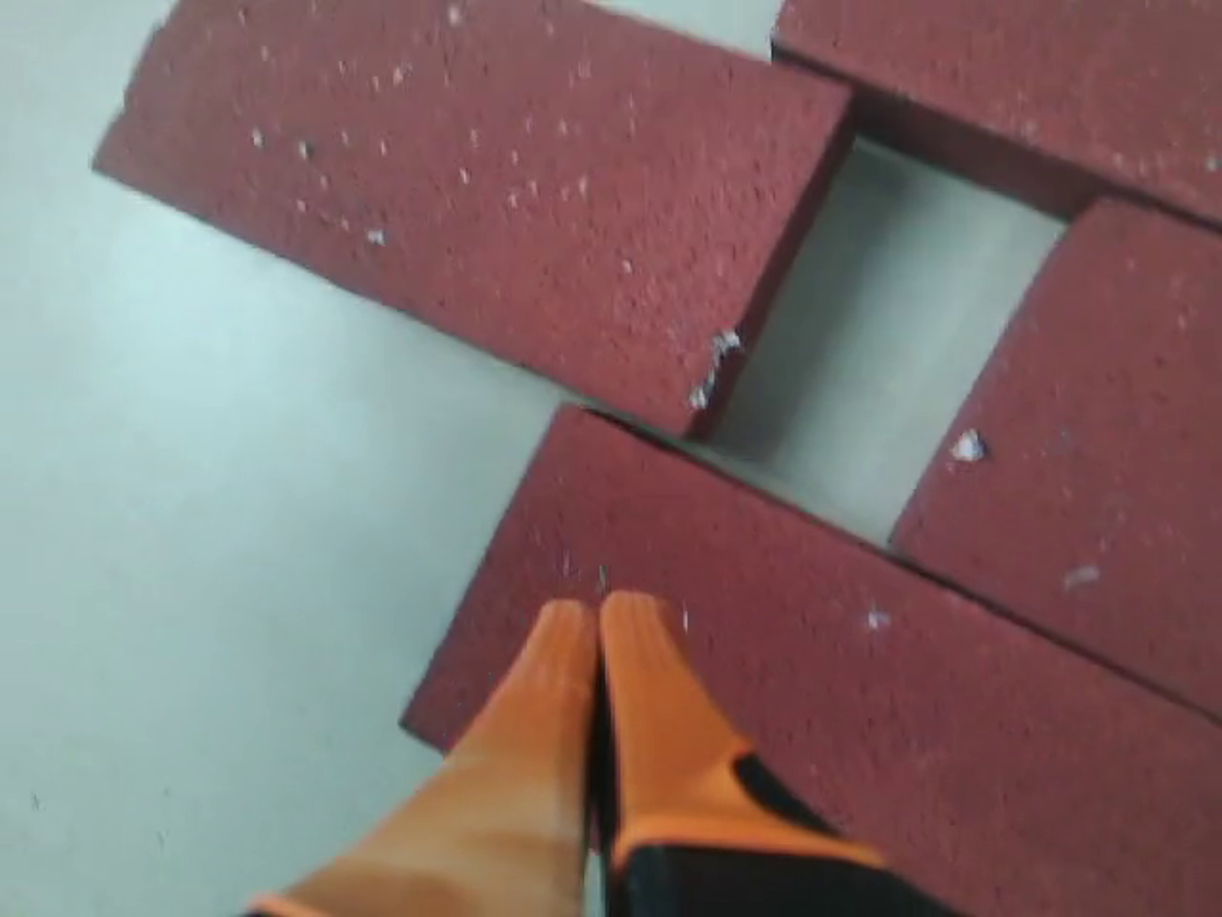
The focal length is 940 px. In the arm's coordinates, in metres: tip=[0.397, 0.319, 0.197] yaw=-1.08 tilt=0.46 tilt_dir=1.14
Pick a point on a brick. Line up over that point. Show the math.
Brick: at (1024, 782)
Going straight down, the gripper lands at: (756, 531)
Gap right in the picture ≈ 0.073 m
Gap up in the picture ≈ -0.064 m
Picture right, in the arm's axes = (cos(yaw), sin(yaw)) = (cos(-1.08), sin(-1.08)) = (0.471, -0.882)
Picture up, in the arm's axes = (-sin(yaw), cos(yaw)) = (0.882, 0.471)
Move = gap right × picture right + gap up × picture up = 0.073 × (0.471, -0.882) + (-0.064) × (0.882, 0.471) = (-0.022, -0.095) m
Target = tip + move = (0.397, 0.319) + (-0.022, -0.095) = (0.375, 0.224) m
Length of the move = √((-0.022)² + (-0.095)²) = 0.098 m
Lined up already (within 0.02 m)? 0.098 ≥ 0.02, so no
